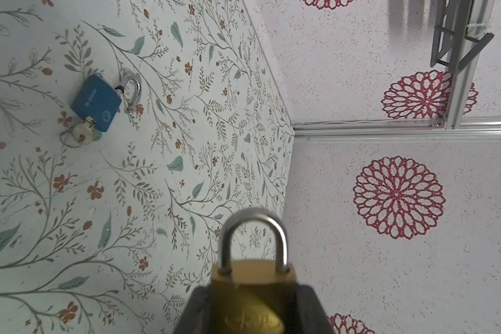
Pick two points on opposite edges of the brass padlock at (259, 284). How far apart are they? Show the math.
True span: about 2.3 cm
Edge pixels: (210, 284), (296, 284)
Apparent span = 296 - 210 = 86 px
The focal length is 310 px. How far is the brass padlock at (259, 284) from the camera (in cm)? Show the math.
Distance from the camera = focal length * true span / apparent span = 310 * 2.3 / 86 = 8.3 cm
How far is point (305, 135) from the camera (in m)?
0.940
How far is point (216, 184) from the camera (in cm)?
49.0
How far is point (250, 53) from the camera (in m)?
0.634
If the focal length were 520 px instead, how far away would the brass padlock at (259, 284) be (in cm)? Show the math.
Distance from the camera = focal length * true span / apparent span = 520 * 2.3 / 86 = 13.9 cm
